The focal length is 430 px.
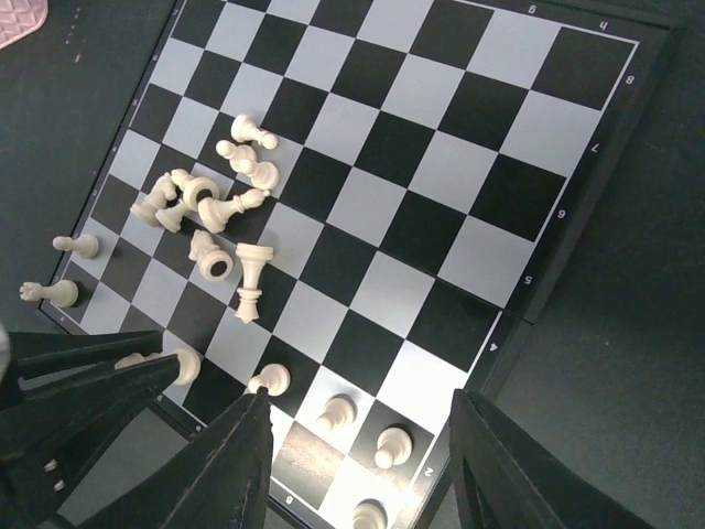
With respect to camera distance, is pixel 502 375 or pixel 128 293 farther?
pixel 128 293

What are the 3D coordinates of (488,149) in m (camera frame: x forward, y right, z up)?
(0.198, 0.065, 0.054)

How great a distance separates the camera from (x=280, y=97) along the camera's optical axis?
240mm

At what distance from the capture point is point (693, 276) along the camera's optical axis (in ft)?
0.587

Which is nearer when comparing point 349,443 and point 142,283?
point 349,443

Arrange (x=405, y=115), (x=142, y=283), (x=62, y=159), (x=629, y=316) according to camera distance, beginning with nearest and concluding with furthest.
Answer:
(x=629, y=316)
(x=405, y=115)
(x=142, y=283)
(x=62, y=159)

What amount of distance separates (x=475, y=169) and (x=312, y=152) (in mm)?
85

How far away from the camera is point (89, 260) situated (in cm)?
27.7

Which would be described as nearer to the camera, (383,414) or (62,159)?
(383,414)

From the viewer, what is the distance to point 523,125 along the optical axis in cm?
19.4

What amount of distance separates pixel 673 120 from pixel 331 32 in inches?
6.74

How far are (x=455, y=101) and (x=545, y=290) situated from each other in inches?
3.83

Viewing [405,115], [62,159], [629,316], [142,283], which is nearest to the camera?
[629,316]

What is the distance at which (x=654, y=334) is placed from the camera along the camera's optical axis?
0.182 meters

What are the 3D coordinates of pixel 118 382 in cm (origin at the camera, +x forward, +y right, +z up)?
(17.8, -9.6, -4.9)

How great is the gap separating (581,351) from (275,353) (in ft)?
0.476

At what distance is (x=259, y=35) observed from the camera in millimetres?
250

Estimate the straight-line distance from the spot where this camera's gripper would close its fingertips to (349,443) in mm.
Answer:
122

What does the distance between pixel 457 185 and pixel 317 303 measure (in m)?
0.089

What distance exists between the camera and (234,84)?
252 mm

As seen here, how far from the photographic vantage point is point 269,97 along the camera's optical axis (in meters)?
0.242

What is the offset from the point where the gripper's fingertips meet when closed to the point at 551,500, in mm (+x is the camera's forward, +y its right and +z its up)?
(-43, 22, 5)

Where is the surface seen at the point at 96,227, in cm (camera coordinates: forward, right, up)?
(27.8, -16.4, 2.5)

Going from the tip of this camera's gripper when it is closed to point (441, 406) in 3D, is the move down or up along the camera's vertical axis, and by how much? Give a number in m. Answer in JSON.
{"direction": "down", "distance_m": 0.030}

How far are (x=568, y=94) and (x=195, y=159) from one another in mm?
200

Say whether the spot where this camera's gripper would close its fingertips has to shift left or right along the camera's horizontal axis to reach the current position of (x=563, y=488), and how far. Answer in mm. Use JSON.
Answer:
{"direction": "right", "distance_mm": 25}

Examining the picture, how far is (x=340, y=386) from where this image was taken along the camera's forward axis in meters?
0.210
